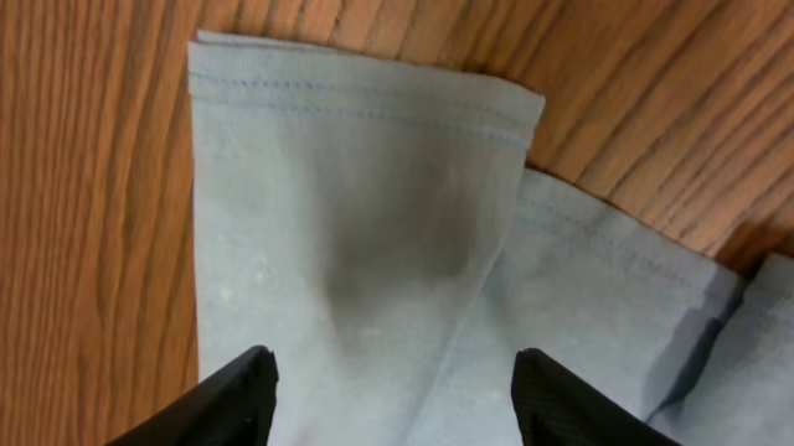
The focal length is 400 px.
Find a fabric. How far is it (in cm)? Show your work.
Position in the image: (403, 259)
Opposite edges: (195, 239), (661, 236)
Size in the image = √((661 − 195)² + (239 − 236)²) = 466 px
Actual size ≈ 14.8 cm
Depth = focal length × actual size ÷ size in the image = 400 × 14.8 ÷ 466 = 12.7 cm
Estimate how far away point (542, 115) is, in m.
0.111
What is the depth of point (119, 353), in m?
0.177
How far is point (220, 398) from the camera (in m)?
0.067
